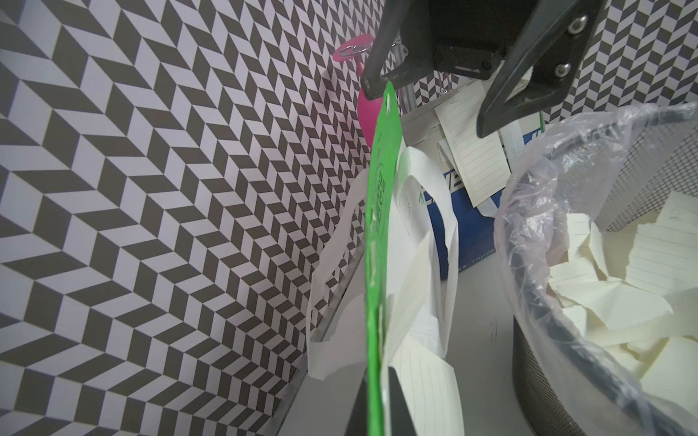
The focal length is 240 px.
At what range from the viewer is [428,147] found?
32.0cm

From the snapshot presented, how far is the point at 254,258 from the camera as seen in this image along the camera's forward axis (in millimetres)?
357

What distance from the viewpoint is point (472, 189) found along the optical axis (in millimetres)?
344

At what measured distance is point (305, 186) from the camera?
43.6cm

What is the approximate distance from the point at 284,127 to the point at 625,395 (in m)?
0.43

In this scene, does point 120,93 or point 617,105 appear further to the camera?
point 617,105

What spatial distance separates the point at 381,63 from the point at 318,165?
1.018 ft

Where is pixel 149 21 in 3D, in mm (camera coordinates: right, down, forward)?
(-214, -193, 236)

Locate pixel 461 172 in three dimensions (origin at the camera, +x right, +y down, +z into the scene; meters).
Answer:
(0.124, -0.080, 0.334)

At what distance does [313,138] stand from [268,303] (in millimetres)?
279

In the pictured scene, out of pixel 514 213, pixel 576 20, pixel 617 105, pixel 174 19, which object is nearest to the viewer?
pixel 576 20

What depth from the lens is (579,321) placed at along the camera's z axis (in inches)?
8.18

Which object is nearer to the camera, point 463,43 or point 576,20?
point 576,20

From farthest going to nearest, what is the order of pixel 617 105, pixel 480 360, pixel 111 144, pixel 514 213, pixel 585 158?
pixel 617 105, pixel 480 360, pixel 111 144, pixel 585 158, pixel 514 213

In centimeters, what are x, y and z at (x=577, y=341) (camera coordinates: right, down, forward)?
(9.0, 4.4, 10.7)

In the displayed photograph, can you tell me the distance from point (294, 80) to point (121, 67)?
0.721 feet

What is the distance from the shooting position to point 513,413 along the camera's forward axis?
305 mm

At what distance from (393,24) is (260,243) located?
30.8 cm

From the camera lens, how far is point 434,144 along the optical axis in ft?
1.05

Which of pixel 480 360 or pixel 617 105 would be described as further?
pixel 617 105

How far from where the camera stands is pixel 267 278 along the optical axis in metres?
0.38

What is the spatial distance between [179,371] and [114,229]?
164 mm

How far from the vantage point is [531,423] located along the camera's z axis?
29.1 cm
